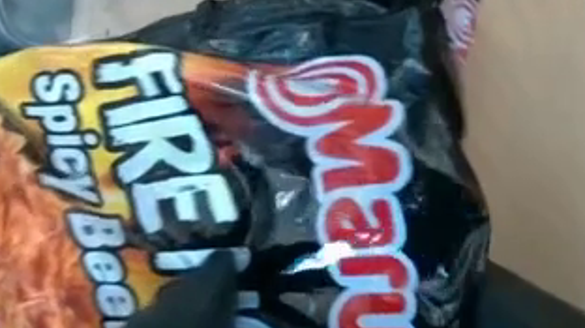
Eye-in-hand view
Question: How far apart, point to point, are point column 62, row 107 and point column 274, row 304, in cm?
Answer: 4.6

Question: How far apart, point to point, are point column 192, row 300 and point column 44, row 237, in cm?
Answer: 3.3

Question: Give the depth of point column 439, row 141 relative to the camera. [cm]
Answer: 8.1

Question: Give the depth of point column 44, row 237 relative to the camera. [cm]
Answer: 9.8

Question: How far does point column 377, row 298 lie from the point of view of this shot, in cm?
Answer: 8.2

